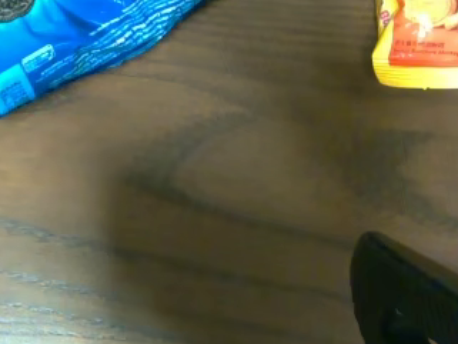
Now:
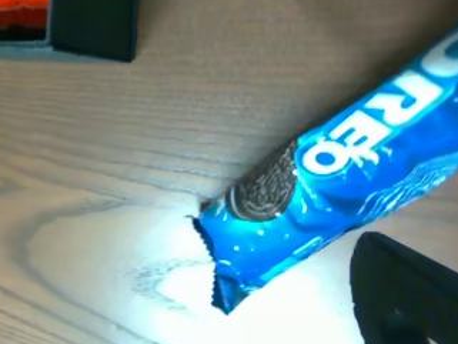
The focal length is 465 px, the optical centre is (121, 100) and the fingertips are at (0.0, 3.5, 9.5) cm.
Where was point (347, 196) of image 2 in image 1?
[81, 15]
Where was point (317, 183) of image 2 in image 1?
out of view
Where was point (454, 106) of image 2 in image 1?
out of view
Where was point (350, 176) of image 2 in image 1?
out of view
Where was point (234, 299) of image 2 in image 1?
out of view
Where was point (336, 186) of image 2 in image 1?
out of view
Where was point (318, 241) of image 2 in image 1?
[49, 53]
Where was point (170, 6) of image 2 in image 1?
out of view
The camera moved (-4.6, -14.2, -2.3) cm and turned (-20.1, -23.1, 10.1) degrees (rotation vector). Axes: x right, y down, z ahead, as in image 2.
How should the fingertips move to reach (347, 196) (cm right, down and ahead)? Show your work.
In image 1: (81, 15)
Lens distortion: small
With the camera's turn undone = (81, 15) rotated by (20.1, 23.1, -10.1) degrees = (249, -192)
Parallax in y = -192 - 196 = -388 px
Pixels from centre = -192 - 100 = -292 px
Depth = (focal length * move down - pixels from centre * move ahead) / parallax = (465 * (-14.2) - (-292) * (-2.3)) / (-388) = (-6603 - 671.6) / (-388) = -7274.6 / (-388) = 18.7 cm
Right of the camera = (x - centre x) * depth / focal length = (347 - 121) * 18.7 / 465 = 9.1 cm
Down from the camera = (y - centre y) * depth / focal length = (196 - 100) * 18.7 / 465 = 3.9 cm
From the fingertips = (right, down, depth) - fingertips = (9.1, 3.9, 18.7) - (0.0, 3.5, 9.5) = (9.1, 0.4, 9.2) cm
Between the fingers? no
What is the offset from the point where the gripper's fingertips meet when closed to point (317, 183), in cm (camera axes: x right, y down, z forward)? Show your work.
In image 1: out of view, so can't triangulate
Depth by eye ≈ 18.7 cm
Right of the camera = (x - centre x) * depth / focal length = (317 - 121) * 18.7 / 465 = 7.9 cm
Down from the camera = (y - centre y) * depth / focal length = (183 - 100) * 18.7 / 465 = 3.3 cm
From the fingertips = (right, down, depth) - fingertips = (7.9, 3.3, 18.7) - (0.0, 3.5, 9.5) = (7.9, -0.2, 9.2) cm
Between the fingers? no
